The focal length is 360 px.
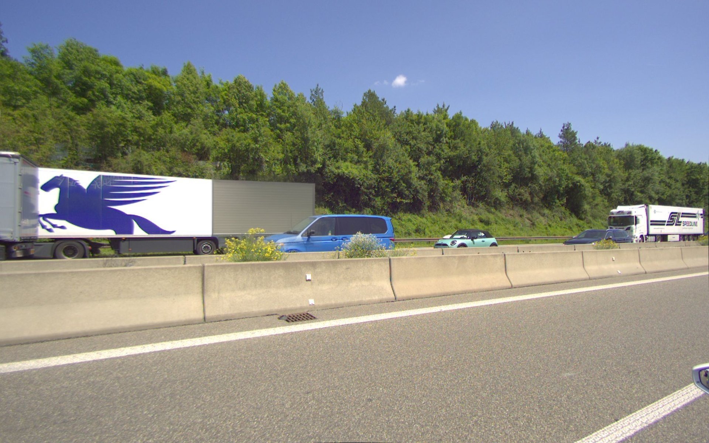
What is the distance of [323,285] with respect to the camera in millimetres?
6557

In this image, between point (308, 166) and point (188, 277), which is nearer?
point (188, 277)

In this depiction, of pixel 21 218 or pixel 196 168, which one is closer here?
pixel 21 218

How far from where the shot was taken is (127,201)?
1739 centimetres

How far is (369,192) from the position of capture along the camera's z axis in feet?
131

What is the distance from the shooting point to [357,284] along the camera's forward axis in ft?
22.4

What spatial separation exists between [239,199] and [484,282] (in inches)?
598

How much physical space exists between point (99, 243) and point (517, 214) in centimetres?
5156

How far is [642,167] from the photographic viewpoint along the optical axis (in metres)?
74.7

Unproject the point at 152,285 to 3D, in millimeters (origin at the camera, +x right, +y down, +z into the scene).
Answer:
(-2922, 840, 5193)

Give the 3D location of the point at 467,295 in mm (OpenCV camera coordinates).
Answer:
(2290, 1429, 7559)

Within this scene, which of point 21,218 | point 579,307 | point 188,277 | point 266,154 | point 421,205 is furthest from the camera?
point 421,205

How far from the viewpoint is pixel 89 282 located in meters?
4.82

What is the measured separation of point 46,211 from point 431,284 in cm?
1390

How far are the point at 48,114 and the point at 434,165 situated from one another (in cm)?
3726

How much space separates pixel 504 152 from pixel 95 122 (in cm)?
5080

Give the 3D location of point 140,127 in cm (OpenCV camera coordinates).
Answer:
(-1878, -803, 3152)

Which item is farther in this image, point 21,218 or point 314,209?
point 314,209

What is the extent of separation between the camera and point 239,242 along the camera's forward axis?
278 inches

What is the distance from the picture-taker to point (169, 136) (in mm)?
31285

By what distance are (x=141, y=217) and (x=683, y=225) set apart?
2118 inches

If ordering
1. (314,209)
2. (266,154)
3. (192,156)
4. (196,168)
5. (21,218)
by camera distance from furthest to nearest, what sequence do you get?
(266,154)
(192,156)
(196,168)
(314,209)
(21,218)

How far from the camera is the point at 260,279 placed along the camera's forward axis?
599 cm
